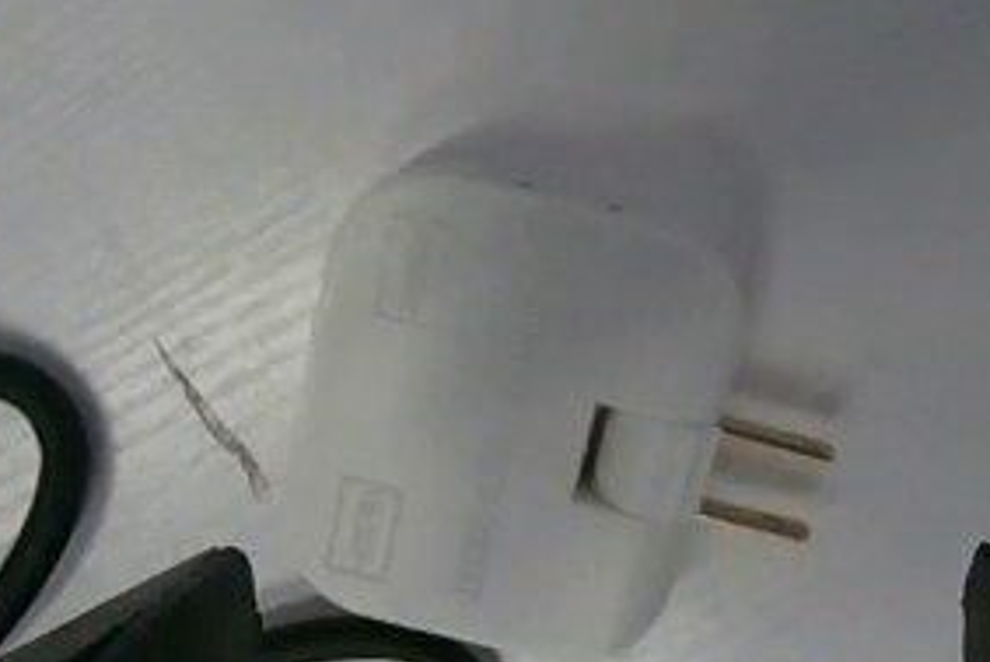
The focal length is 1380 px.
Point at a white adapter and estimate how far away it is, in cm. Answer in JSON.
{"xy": [533, 295], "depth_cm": 18.4}
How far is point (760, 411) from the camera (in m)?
0.199
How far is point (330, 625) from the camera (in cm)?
20.7
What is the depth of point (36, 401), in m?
0.197
